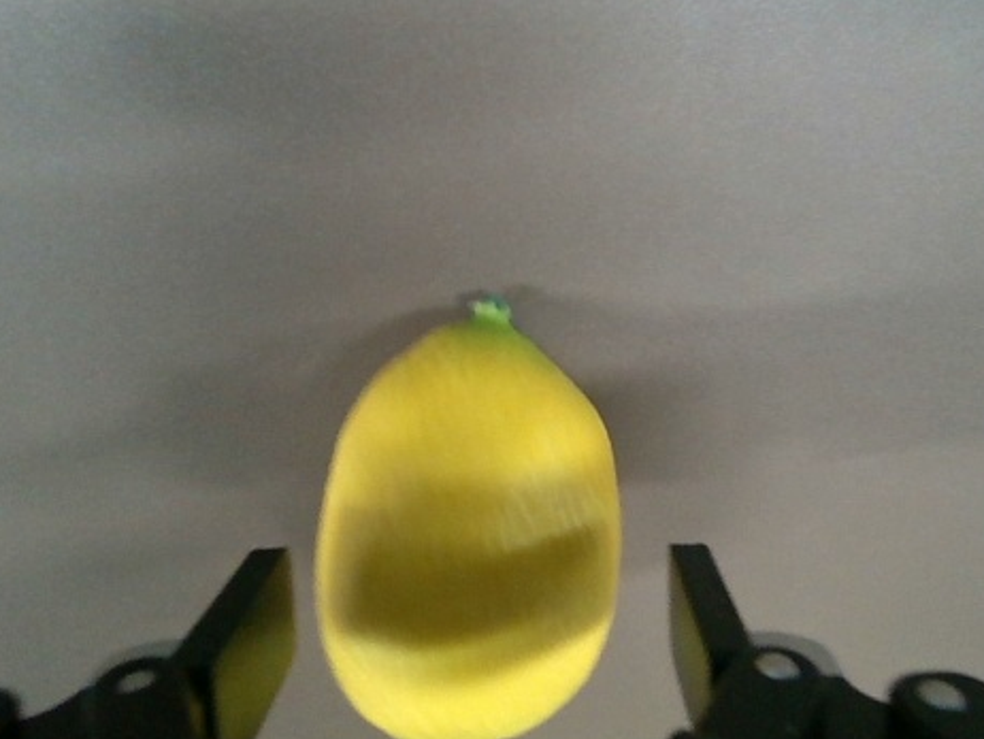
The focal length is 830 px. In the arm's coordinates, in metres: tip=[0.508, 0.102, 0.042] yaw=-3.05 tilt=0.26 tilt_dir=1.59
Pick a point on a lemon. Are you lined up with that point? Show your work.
Lemon: at (467, 582)
Where the gripper would land: (481, 571)
Offset right in the image ≈ -0.001 m
Offset up in the image ≈ 0.013 m
Image right, in the arm's axes = (cos(yaw), sin(yaw)) = (cos(-3.05), sin(-3.05)) = (-0.996, -0.091)
Image up, in the arm's axes = (-sin(yaw), cos(yaw)) = (0.091, -0.996)
Move = offset right × image right + offset up × image up = -0.001 × (-0.996, -0.091) + 0.013 × (0.091, -0.996) = (0.002, -0.013) m
Goal = tip + move = (0.508, 0.102) + (0.002, -0.013) = (0.510, 0.089) m
Distance to move = √(0.002² + (-0.013)²) = 0.013 m
Lined up (within 0.02 m)? 0.013 < 0.02, so yes
